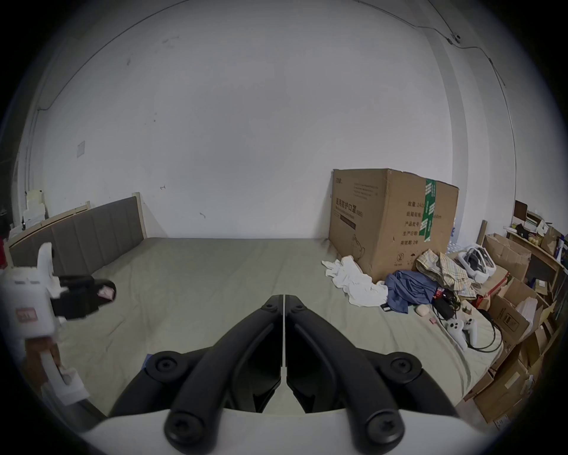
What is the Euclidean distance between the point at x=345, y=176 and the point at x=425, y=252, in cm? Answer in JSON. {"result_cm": 60.3}
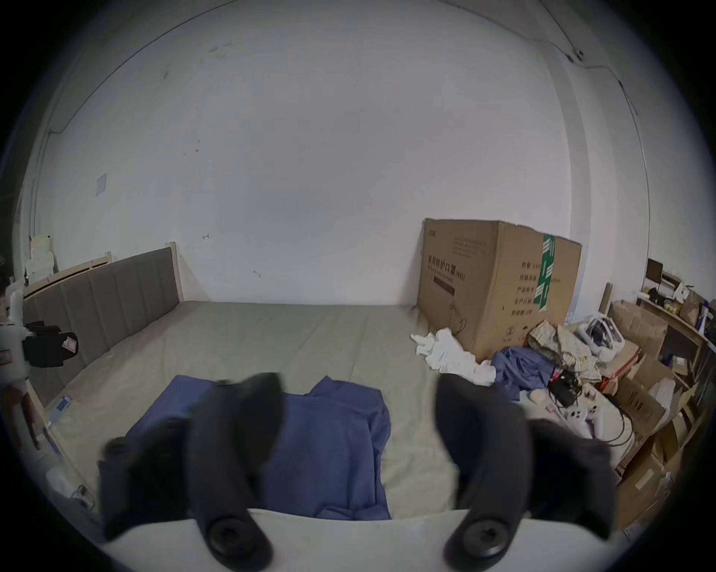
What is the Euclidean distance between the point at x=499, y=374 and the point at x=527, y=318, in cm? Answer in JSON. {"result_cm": 24.8}
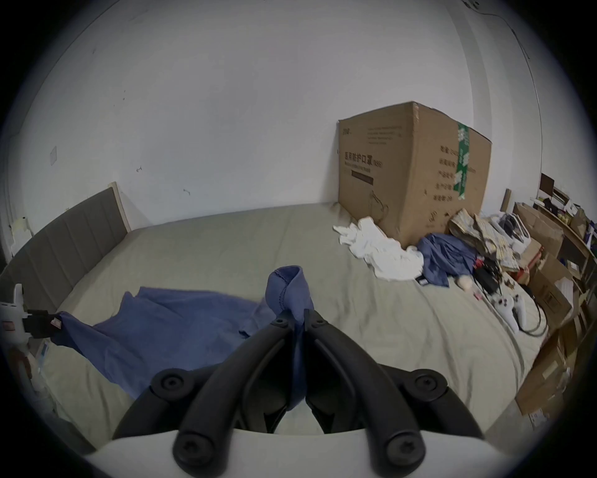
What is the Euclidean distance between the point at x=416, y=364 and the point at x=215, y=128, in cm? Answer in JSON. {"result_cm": 121.7}
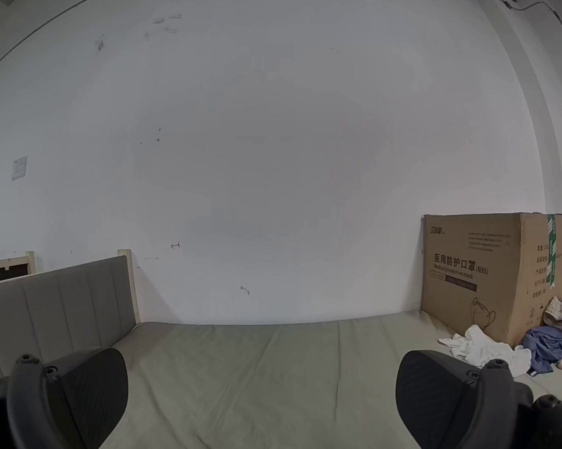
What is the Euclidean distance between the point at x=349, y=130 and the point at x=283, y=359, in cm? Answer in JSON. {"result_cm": 106.2}
